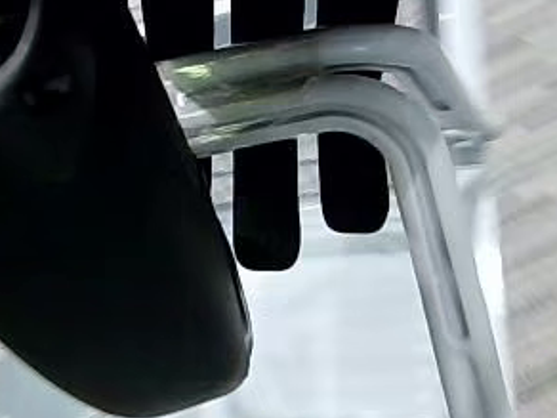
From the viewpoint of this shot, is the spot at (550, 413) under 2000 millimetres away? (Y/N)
Y
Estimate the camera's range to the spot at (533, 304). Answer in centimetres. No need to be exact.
Close to 85 centimetres.
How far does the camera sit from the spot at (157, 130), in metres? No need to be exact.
About 0.07 metres.
